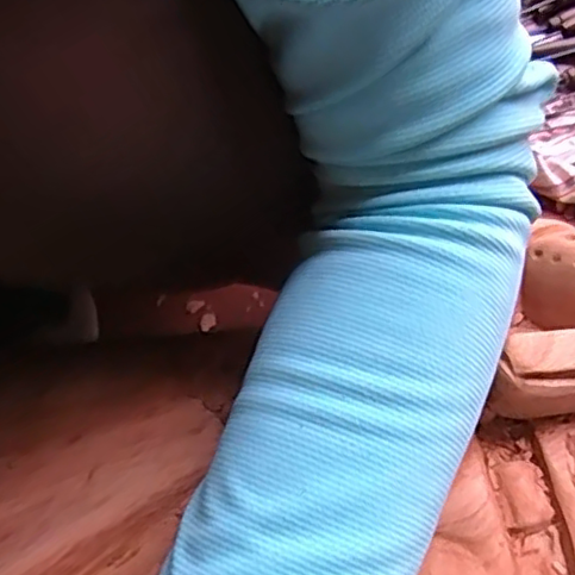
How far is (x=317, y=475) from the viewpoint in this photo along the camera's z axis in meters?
0.166

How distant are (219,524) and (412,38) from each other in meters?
0.118

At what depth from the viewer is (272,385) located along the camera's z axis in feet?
0.596

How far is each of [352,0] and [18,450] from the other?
17.3cm

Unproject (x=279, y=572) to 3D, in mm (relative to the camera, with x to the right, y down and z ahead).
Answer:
(-1, 61, 159)

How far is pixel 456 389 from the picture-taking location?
6.93 inches

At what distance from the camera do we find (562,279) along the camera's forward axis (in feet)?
0.831

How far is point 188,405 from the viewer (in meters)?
0.246

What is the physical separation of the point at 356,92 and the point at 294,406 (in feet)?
0.249

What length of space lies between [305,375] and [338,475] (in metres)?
0.025

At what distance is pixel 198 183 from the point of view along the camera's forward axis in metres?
0.183

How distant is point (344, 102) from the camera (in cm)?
17.6

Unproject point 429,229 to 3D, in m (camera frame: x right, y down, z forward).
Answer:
(0.036, -0.015, 0.181)

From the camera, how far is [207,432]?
239 millimetres

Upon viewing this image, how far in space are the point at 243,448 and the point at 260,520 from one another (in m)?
0.019

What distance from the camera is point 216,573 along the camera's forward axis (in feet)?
0.534

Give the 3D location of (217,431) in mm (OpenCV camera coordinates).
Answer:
(-21, 46, 240)
